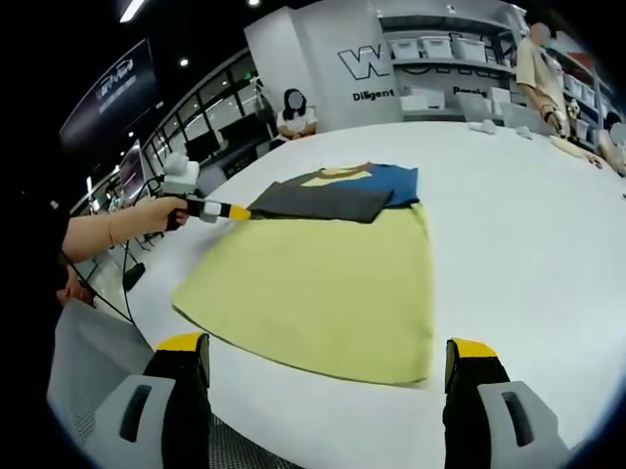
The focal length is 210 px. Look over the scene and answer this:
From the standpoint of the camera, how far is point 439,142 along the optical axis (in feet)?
1.675

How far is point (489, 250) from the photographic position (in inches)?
7.22

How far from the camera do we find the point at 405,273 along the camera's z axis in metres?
0.201

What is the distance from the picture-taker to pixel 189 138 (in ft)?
11.694

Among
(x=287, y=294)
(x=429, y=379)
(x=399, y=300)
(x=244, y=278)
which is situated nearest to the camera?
(x=429, y=379)

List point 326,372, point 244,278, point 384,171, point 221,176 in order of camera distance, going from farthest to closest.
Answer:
point 221,176 → point 384,171 → point 244,278 → point 326,372

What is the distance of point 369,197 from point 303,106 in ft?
6.769

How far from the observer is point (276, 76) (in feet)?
6.116

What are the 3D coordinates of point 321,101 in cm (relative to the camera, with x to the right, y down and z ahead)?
(-4.0, -180.0, 213.3)

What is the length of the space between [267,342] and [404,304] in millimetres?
135

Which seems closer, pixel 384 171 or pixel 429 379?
pixel 429 379

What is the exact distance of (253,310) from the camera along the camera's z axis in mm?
217

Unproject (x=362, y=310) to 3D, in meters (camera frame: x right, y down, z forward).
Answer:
(0.035, 0.061, 0.183)

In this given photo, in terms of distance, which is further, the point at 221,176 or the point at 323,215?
the point at 221,176

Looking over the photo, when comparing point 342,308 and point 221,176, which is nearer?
point 342,308

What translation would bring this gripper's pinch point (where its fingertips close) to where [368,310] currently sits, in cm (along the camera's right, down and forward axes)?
(2.9, 0.5, 5.3)

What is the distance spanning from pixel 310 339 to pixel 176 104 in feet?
17.639

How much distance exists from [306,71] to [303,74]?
52mm

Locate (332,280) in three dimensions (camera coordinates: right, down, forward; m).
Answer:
(0.008, 0.039, 0.221)

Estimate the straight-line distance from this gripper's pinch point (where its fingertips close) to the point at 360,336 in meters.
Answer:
0.046

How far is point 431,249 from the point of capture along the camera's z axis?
0.214 m

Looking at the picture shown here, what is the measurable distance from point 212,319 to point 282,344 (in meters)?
0.110

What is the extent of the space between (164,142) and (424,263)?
6.251 m

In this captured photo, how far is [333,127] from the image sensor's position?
2.433 m

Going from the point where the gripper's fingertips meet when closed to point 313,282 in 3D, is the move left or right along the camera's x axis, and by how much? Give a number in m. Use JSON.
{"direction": "left", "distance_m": 0.023}

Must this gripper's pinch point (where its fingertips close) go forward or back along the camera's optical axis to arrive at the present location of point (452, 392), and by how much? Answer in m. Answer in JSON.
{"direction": "back", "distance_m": 0.070}

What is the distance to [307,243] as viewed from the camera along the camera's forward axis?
28.5 cm
